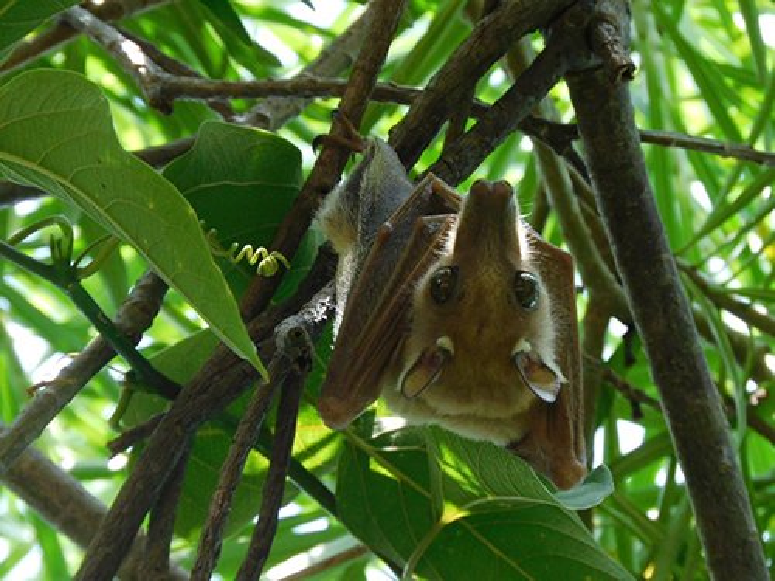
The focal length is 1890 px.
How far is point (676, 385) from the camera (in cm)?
67.6
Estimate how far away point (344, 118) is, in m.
0.649
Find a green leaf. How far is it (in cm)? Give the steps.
Pixel: (239, 186)
Edges: (227, 124), (244, 288)
Apparent span = sqrt((244 - 227)**2 + (288 - 124)**2) = 165 px
Real span ~ 5.6 cm
Distance from the camera = focal length * real span / apparent span = 1890 * 5.6 / 165 = 64.1 cm
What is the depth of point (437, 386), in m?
0.644
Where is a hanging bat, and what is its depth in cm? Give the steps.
Pixel: (451, 313)
Edges: (352, 143), (578, 477)
Apparent span = sqrt((578 - 352)**2 + (477 - 143)**2) = 403 px
Real span ~ 13.9 cm
Distance from the camera = focal length * real span / apparent span = 1890 * 13.9 / 403 = 65.2 cm
